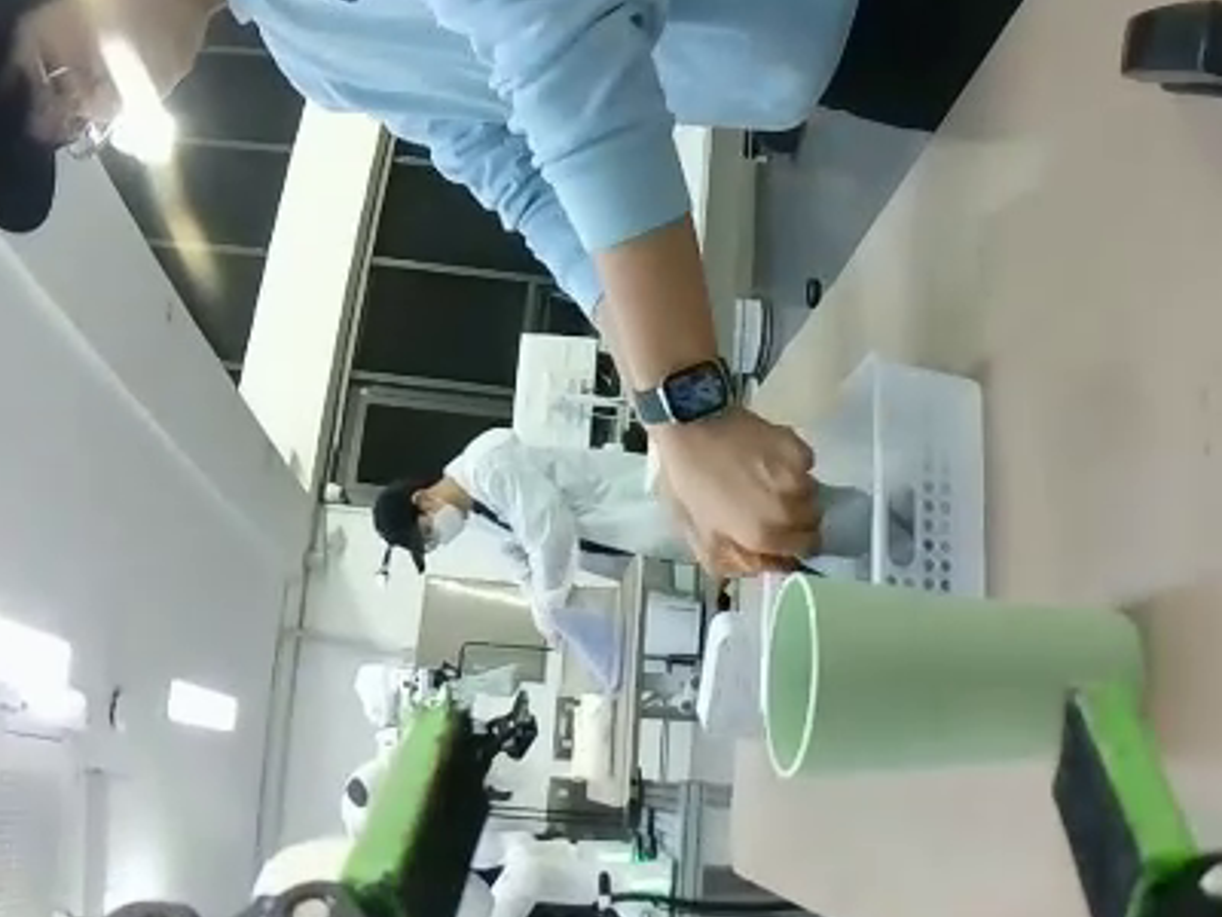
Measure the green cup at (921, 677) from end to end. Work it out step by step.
Actual size ≈ 17.2 cm
Endpoints: (765, 677), (1141, 677)
Size in the image = 1141 − 765 = 376 px
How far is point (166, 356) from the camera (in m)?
3.674
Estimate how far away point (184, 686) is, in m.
3.901
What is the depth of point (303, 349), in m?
5.394
